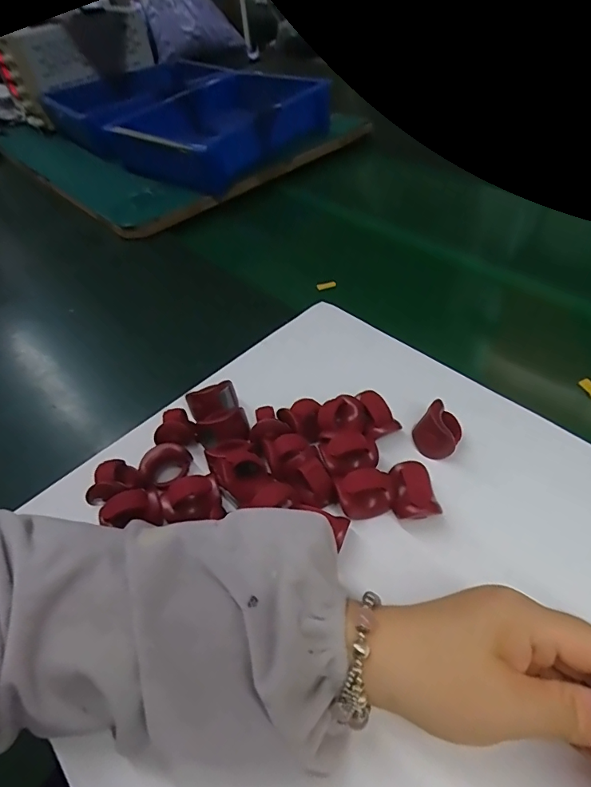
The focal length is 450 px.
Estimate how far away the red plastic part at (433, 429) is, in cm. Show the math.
Endpoints: (452, 413), (421, 454)
Real size ~ 3.8 cm
Size in the image = sqrt((452 - 421)**2 + (454 - 413)**2) = 51 px
Depth = focal length * real size / size in the image = 450 * 3.8 / 51 = 33.5 cm
